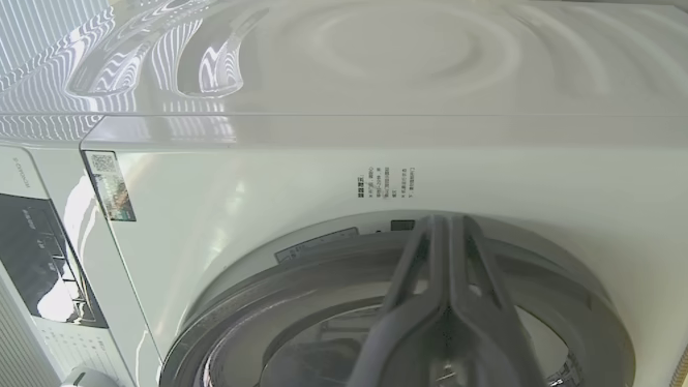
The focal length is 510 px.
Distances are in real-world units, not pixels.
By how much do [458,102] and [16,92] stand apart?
0.38 metres

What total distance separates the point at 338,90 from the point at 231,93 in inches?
3.73

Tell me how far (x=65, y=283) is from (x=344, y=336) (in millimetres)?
249

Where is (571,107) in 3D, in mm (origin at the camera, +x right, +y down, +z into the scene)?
(206, -79, 438)

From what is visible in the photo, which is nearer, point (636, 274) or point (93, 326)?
point (636, 274)

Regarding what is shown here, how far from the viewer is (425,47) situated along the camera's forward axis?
22.68 inches

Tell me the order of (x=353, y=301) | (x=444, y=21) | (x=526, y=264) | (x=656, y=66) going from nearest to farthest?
(x=526, y=264) → (x=353, y=301) → (x=656, y=66) → (x=444, y=21)

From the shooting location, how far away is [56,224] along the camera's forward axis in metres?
0.45

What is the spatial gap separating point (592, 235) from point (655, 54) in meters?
0.28

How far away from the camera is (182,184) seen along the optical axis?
0.42 metres

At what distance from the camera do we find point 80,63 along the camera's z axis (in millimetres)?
531

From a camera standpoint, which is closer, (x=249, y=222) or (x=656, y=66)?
(x=249, y=222)

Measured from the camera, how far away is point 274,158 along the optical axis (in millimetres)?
407

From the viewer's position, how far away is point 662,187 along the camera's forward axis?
1.315ft

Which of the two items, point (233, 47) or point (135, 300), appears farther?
point (233, 47)

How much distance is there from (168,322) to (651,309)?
482mm

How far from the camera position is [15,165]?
424mm

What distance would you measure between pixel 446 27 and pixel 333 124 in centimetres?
29.6

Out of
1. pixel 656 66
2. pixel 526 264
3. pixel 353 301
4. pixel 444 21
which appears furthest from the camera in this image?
pixel 444 21

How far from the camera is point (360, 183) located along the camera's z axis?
41.5 centimetres

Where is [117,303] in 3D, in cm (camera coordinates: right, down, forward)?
(-20.5, 10.1, 50.4)

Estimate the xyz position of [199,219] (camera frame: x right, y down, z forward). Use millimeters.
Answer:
(-117, 22, 441)

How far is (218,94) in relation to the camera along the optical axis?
18.71 inches
